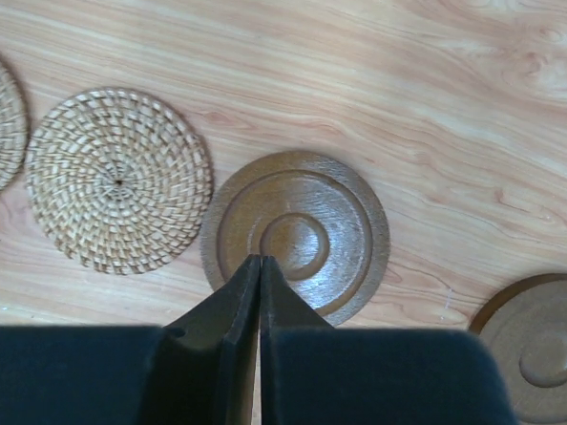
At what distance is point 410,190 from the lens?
22.2 cm

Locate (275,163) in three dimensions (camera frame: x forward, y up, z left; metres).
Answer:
(0.214, 0.028, 0.005)

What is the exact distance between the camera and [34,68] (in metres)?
0.203

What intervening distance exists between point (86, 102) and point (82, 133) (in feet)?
0.056

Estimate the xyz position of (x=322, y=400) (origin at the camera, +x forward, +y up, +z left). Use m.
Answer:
(0.030, -0.015, -0.003)

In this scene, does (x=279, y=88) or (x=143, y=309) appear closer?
(x=279, y=88)

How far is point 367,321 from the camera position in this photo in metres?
0.237

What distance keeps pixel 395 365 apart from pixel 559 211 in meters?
0.252

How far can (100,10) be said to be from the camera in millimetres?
198

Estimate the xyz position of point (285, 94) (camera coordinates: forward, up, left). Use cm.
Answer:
(20.9, 6.7, -0.1)

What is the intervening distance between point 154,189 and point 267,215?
67 millimetres

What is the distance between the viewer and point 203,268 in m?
0.223

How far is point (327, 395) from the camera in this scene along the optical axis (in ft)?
0.099

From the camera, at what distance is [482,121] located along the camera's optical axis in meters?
0.215

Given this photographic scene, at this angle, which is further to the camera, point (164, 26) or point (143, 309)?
point (143, 309)

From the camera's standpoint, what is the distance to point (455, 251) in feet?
0.753

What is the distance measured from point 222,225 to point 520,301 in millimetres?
186

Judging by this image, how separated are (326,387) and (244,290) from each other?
7.4 cm

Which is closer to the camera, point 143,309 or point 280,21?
point 280,21

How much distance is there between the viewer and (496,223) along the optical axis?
0.744ft

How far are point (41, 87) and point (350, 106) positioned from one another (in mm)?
174
